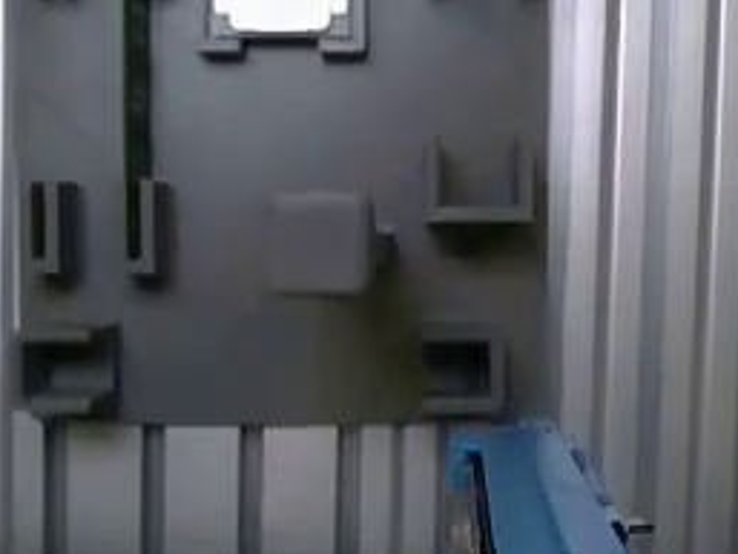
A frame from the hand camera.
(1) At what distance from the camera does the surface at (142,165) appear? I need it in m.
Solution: 0.442 m
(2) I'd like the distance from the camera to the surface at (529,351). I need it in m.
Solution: 0.442 m
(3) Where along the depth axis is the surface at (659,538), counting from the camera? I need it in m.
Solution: 0.442 m
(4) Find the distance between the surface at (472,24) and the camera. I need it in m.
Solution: 0.440 m
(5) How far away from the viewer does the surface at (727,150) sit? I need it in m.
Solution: 0.445 m
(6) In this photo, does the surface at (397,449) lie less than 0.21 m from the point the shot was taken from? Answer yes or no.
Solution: No
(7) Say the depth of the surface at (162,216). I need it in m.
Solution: 0.443 m
